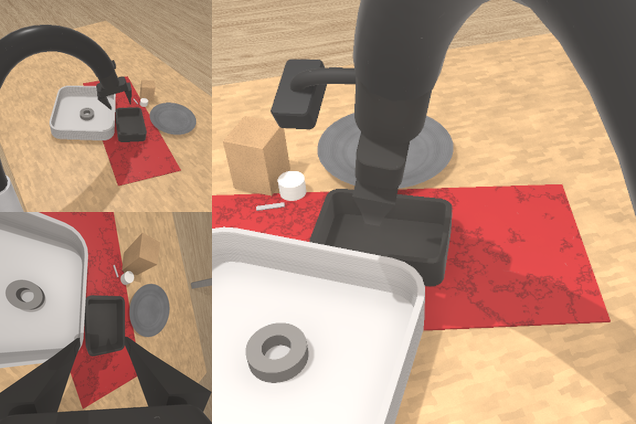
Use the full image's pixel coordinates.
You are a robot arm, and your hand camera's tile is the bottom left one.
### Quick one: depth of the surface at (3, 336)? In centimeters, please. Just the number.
20.6

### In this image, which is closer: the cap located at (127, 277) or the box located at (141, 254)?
box

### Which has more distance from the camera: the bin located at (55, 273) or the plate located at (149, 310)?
plate

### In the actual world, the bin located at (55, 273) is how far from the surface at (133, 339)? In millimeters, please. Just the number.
332

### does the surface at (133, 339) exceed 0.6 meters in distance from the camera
no

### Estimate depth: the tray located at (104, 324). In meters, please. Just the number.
0.295

